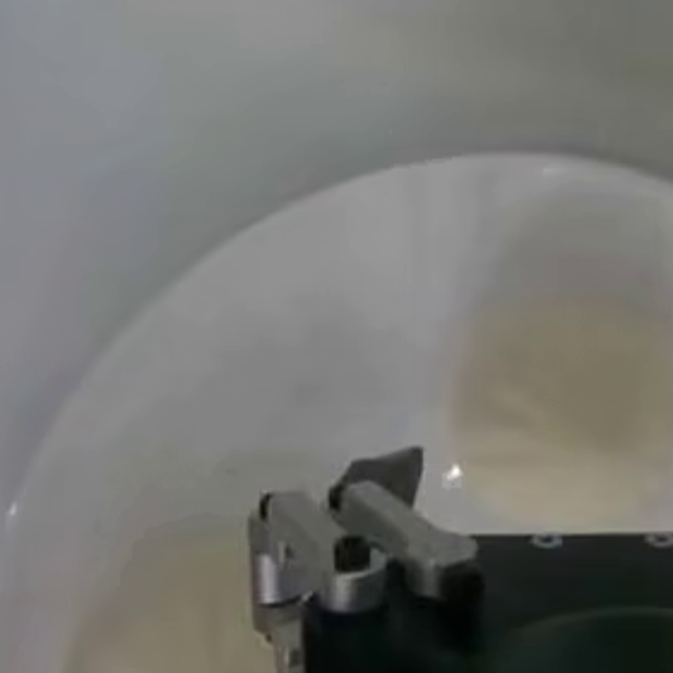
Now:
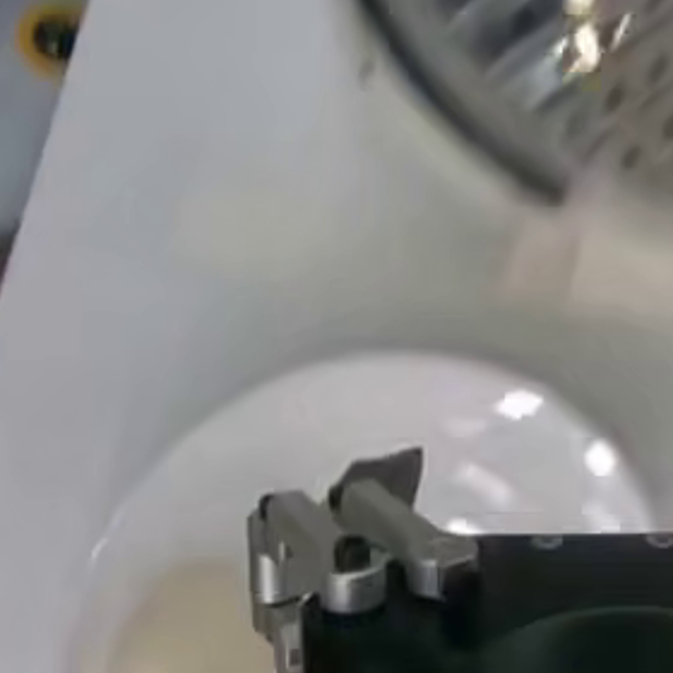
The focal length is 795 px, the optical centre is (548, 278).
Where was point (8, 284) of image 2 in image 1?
out of view
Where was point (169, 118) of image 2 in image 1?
out of view
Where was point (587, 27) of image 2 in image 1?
out of view
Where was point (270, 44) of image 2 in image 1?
out of view
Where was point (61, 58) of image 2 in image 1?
out of view
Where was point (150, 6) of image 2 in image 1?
out of view
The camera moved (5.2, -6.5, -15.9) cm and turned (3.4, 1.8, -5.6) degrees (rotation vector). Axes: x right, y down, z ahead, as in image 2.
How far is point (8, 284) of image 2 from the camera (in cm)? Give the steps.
Match in image 1: out of view, so can't triangulate
Estimated depth ≈ 38.7 cm
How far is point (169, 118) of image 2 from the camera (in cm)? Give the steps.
Match in image 1: out of view, so can't triangulate
Estimated depth ≈ 41.0 cm
